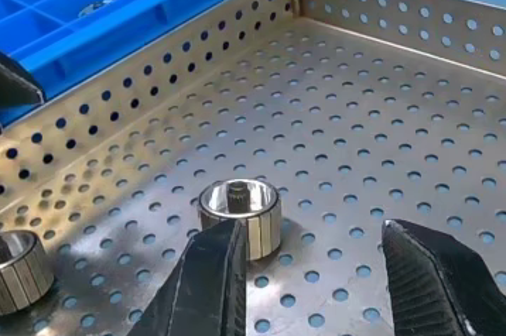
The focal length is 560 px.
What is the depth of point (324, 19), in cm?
38.7
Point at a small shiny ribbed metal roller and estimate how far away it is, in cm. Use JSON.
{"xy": [4, 273], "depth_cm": 22.9}
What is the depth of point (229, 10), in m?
0.357
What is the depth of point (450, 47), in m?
0.325
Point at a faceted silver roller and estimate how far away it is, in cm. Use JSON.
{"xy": [252, 202], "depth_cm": 24.4}
